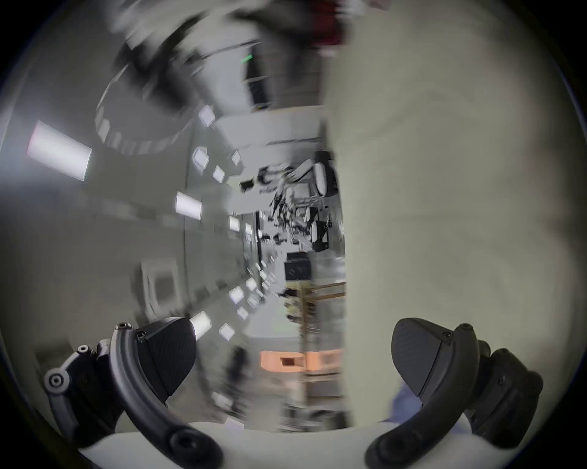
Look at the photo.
Find the real distance, not the image one, between the spot at pixel column 307, row 244 and the spot at pixel column 278, row 175. Reply in plain English. Answer: Straight-line distance, the spot at pixel column 307, row 244 to the spot at pixel column 278, row 175: 1.93 metres.
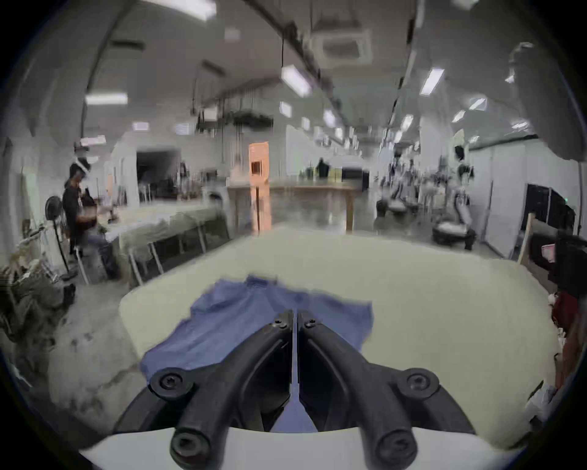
Find the real distance, not the image one, between the spot at pixel column 340, row 190 and the spot at pixel column 151, row 237. Reply in plain English. Answer: Straight-line distance, the spot at pixel column 340, row 190 to the spot at pixel column 151, row 237: 1.84 metres.
